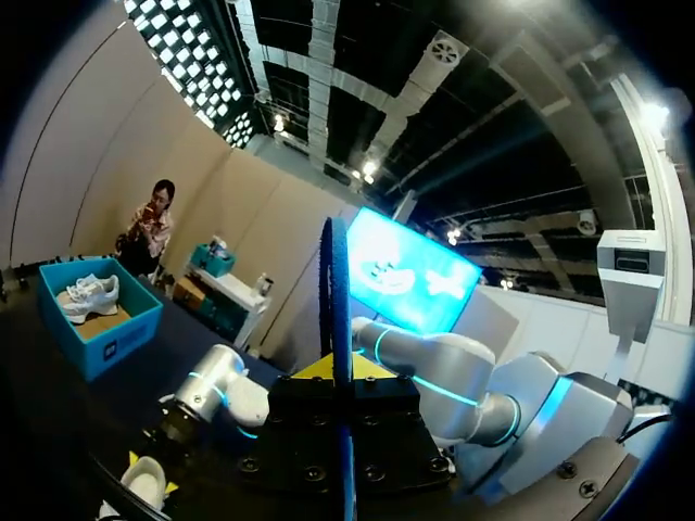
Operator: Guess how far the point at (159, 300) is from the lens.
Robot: Its depth is about 0.76 m.
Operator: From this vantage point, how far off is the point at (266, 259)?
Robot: That's 2.10 m.
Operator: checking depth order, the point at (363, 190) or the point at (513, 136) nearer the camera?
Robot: That's the point at (513, 136).
